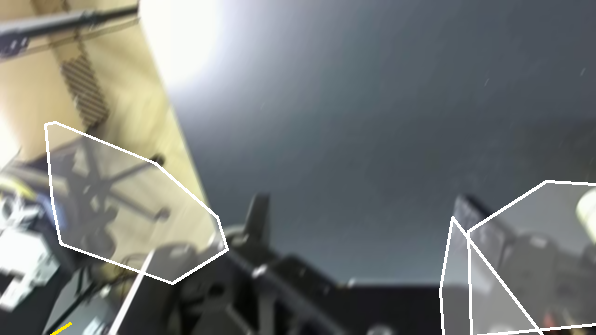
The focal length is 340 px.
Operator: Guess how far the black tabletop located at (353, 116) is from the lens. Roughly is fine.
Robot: 0.6 m
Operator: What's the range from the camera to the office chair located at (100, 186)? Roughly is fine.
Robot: 1.8 m
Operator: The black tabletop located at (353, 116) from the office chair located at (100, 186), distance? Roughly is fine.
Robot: 1.7 m
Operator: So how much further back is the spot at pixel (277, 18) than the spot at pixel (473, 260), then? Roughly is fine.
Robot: 0.4 m
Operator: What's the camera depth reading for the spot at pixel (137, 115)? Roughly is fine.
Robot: 1.7 m
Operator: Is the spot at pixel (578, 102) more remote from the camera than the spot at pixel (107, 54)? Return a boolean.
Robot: false
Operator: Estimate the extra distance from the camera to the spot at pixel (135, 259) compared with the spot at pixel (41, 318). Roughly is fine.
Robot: 0.9 m
